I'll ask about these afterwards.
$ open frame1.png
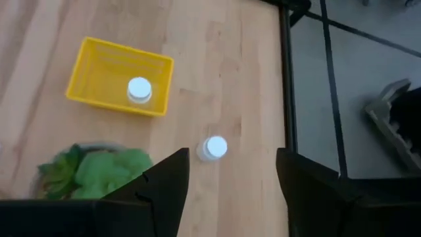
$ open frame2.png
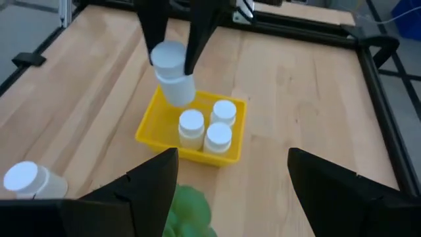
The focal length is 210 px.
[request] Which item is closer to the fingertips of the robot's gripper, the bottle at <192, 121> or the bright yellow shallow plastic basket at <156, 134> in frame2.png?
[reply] The bottle
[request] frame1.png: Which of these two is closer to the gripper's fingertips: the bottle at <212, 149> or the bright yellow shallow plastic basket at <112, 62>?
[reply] The bottle
